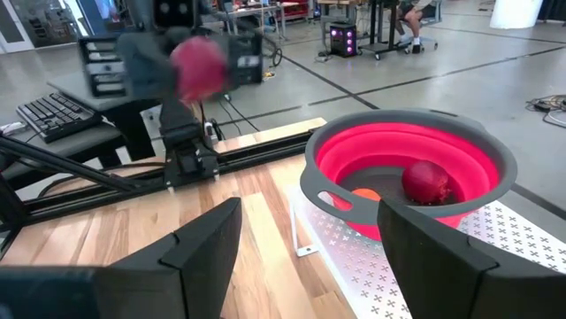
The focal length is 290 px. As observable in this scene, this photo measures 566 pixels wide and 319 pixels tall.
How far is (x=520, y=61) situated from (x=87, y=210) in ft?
16.376

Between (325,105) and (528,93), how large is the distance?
6.806 ft

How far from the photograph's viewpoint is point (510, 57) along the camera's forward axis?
155.54 inches

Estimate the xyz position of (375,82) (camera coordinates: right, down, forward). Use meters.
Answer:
(1.177, -0.976, 3.630)

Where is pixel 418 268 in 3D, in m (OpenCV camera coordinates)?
(0.038, 0.030, 0.079)

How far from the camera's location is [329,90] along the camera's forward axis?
355.8 centimetres

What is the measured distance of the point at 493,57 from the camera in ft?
13.234

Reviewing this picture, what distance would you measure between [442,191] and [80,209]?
0.704 meters

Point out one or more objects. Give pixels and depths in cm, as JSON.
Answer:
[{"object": "bowl", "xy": [415, 159], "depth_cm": 37.5}, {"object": "lifted plum", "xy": [197, 67], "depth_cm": 25.0}]

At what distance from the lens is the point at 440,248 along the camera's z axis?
6.9 centimetres

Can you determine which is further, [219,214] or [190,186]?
[190,186]

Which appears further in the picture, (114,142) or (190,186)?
(114,142)

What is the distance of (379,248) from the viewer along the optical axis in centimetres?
29.8

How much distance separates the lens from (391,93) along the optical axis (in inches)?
129.66

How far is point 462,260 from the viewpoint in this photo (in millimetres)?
63

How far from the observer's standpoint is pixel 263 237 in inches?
20.25

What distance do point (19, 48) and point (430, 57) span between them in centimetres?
745.1

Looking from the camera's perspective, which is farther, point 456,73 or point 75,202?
point 456,73
